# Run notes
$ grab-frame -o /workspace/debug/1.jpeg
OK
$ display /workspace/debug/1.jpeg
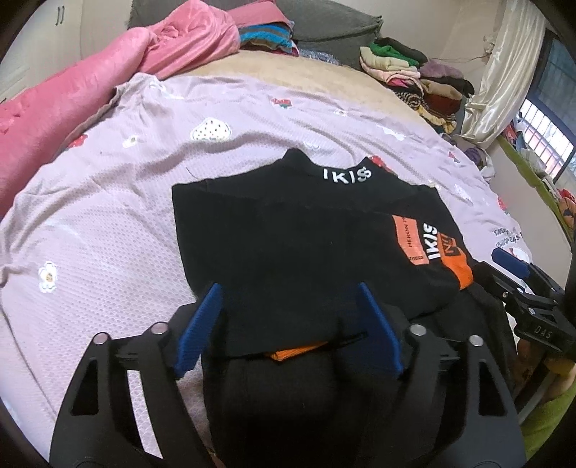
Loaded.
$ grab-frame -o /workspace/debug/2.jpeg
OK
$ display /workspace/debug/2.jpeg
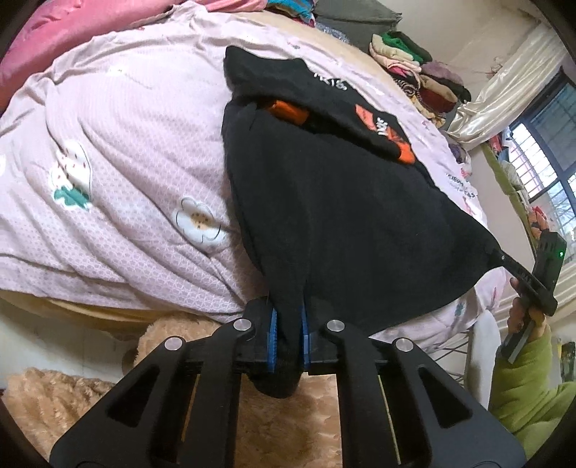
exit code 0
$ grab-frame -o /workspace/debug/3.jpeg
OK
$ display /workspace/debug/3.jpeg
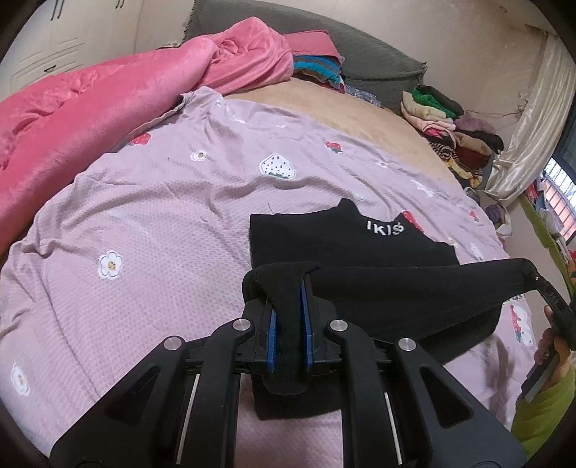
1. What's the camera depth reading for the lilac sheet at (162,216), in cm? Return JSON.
{"value_cm": 23.8}
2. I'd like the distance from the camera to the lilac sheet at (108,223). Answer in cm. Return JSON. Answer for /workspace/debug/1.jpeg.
{"value_cm": 17.1}
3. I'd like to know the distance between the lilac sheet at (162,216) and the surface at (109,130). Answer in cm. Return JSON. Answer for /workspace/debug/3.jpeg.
{"value_cm": 22.1}
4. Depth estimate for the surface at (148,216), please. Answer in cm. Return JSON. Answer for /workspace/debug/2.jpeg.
{"value_cm": 12.5}
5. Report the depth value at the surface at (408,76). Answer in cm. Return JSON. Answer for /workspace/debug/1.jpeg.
{"value_cm": 116.3}
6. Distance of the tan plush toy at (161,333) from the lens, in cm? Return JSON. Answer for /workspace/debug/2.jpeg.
{"value_cm": 13.7}
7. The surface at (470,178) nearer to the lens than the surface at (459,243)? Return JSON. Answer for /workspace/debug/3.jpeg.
{"value": false}
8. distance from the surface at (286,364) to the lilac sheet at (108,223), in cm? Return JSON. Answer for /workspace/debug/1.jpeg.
{"value_cm": 21.0}
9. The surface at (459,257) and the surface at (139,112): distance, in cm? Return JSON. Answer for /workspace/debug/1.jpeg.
{"value_cm": 60.1}
